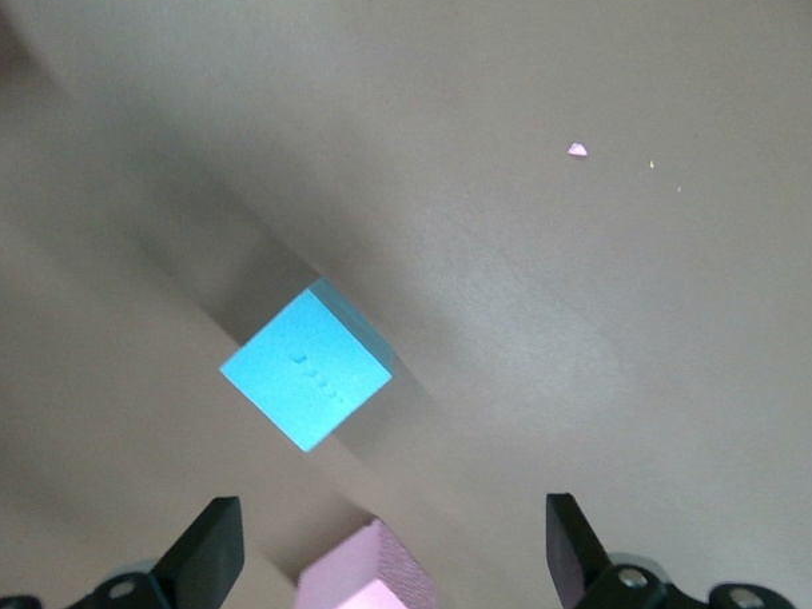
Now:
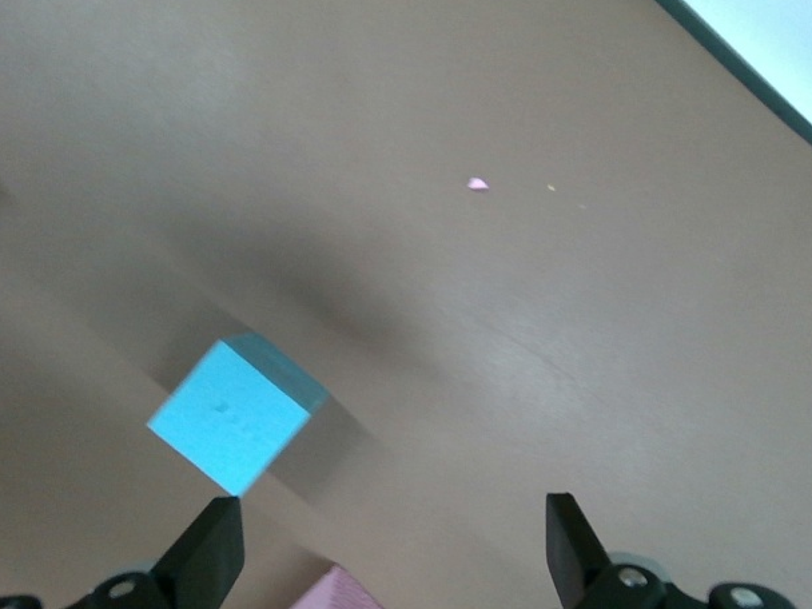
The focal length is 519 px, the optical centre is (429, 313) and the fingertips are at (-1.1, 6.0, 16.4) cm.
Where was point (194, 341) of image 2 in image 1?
[259, 279]
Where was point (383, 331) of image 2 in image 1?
[457, 292]
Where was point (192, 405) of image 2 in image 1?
[269, 353]
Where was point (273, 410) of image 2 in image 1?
[353, 366]
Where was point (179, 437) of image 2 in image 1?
[253, 386]
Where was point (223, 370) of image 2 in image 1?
[304, 319]
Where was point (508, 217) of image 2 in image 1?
[602, 189]
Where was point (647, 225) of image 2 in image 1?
[738, 216]
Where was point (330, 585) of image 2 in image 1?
[376, 539]
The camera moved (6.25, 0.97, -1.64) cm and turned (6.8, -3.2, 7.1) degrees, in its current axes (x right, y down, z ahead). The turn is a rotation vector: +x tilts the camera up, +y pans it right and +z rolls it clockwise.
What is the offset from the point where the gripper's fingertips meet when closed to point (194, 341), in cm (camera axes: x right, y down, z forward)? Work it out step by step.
Same point in image 1: (259, 279)
Lens distortion: small
Corrected for the turn = (259, 279) rotated by (-6.8, 3.2, -7.1) degrees = (291, 360)
Parallax in x = 291 - 194 = 97 px
Pixels from centre = 291 - 429 = -138 px
Depth = (focal length * move right - pixels from centre * move ahead) / parallax = (519 * 6.25 - (-138) * (-1.64)) / 97 = (3243.75 - 226.32) / 97 = 3017.43 / 97 = 31.1 cm
Right of the camera = (x - centre x) * depth / focal length = (194 - 429) * 31.1 / 519 = -14.1 cm
Down from the camera = (y - centre y) * depth / focal length = (341 - 313) * 31.1 / 519 = 1.7 cm
Offset = (right, down, depth) - fingertips = (-14.1, 1.7, 31.1) - (-1.1, 6.0, 16.4) = (-13.0, -4.3, 14.7) cm
Is that point where the fingertips would close? no
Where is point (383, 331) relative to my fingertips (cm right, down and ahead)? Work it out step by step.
Same point in image 1: (457, 292)
Lens distortion: small
Corrected for the turn = (457, 292) rotated by (-6.8, 3.2, -7.1) degrees = (487, 348)
Parallax in x = 487 - 383 = 104 px
Pixels from centre = 487 - 429 = 58 px
Depth = (focal length * move right - pixels from centre * move ahead) / parallax = (519 * 6.25 - 58 * (-1.64)) / 104 = (3243.75 - (-95.12)) / 104 = 3338.87 / 104 = 32.1 cm
Right of the camera = (x - centre x) * depth / focal length = (383 - 429) * 32.1 / 519 = -2.8 cm
Down from the camera = (y - centre y) * depth / focal length = (331 - 313) * 32.1 / 519 = 1.1 cm
Offset = (right, down, depth) - fingertips = (-2.8, 1.1, 32.1) - (-1.1, 6.0, 16.4) = (-1.7, -4.9, 15.7) cm
Is that point where the fingertips would close? no
